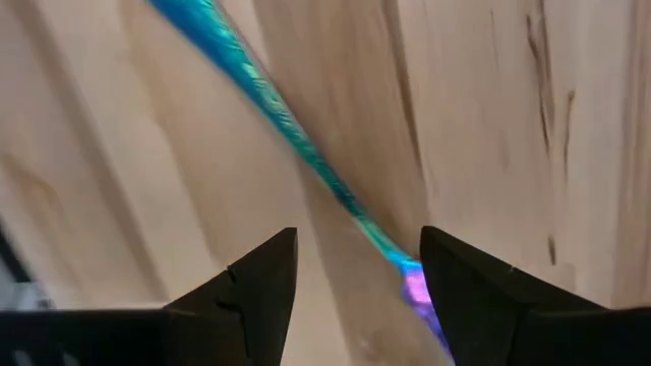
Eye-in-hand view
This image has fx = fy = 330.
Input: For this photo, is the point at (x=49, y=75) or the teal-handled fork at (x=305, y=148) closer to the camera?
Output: the teal-handled fork at (x=305, y=148)
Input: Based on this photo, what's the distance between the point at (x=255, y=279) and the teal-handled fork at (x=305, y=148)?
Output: ~6.3 cm
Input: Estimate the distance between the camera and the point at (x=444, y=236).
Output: ~9.6 cm
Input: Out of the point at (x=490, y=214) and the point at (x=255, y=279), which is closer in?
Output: the point at (x=255, y=279)
